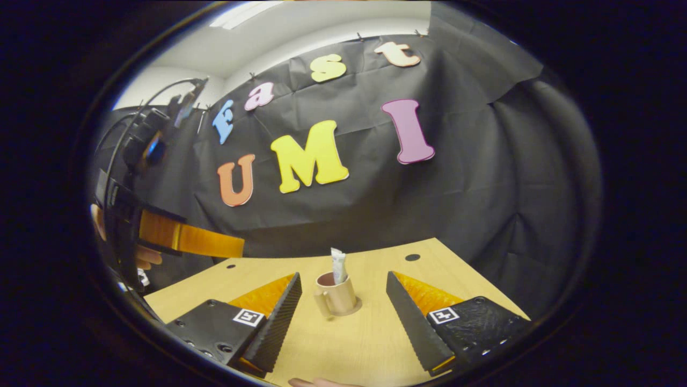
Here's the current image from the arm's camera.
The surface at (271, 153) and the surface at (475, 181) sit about 38.3 inches from each other.
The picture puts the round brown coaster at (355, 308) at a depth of 12.8 inches.
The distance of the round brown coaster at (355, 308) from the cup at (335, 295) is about 3.8 inches.
